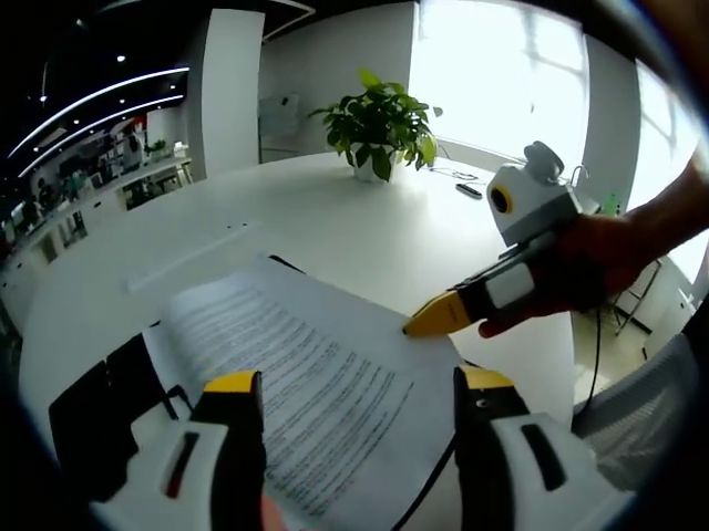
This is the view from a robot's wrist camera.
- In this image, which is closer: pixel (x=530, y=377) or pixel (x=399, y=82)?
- Pixel (x=530, y=377) is nearer the lens.
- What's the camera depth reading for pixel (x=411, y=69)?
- Roughly 1.68 m from the viewpoint.
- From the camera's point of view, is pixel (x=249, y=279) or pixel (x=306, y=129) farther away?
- Pixel (x=306, y=129) is deeper.
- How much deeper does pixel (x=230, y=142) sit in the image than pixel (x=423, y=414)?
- About 1.98 m.
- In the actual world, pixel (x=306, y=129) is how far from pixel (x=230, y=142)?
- That's roughly 0.99 m.
